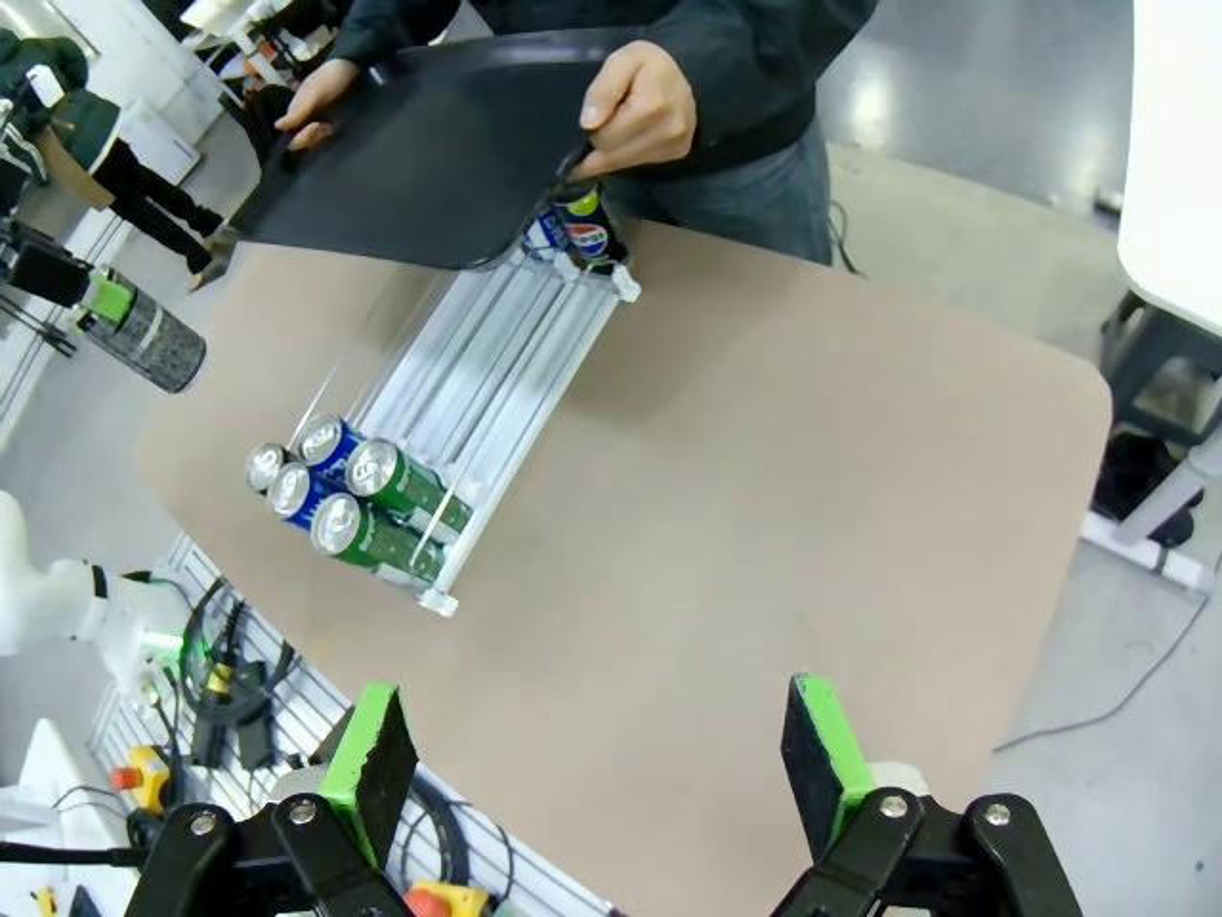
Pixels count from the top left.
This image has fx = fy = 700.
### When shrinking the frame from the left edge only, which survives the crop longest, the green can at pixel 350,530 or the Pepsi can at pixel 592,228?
the Pepsi can

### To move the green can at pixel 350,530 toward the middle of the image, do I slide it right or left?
right

